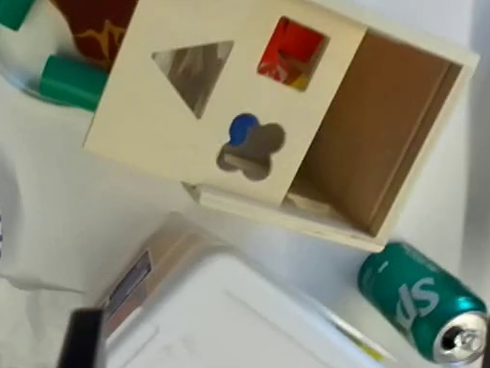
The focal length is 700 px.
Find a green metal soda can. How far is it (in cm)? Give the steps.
Position in the image: (420, 297)
Edge pixels: (400, 330), (453, 277)
Size in the image = √((453 - 400)² + (330 - 277)²) = 75 px
Physical size ≈ 6.0 cm
Distance from the camera = focal length · physical size / size in the image = 700 · 6.0 / 75 = 56.0 cm
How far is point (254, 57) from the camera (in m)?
0.402
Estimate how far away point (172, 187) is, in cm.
56.7
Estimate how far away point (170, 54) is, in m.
0.405
